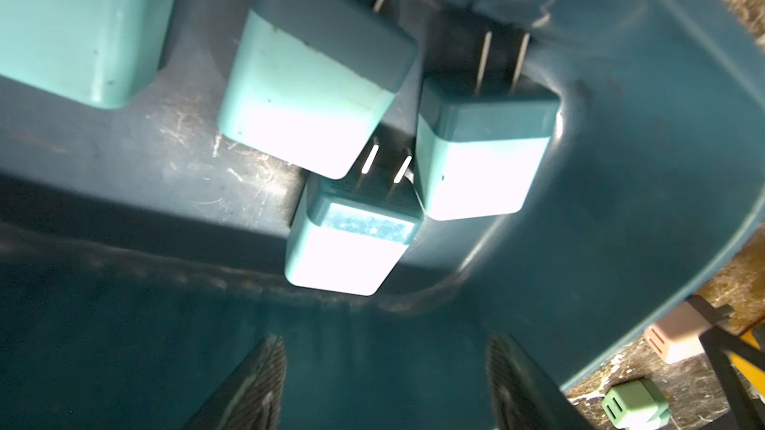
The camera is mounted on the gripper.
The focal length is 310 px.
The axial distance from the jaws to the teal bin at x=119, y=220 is 0.04m.
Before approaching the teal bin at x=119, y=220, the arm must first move 0.10m left and 0.02m up.
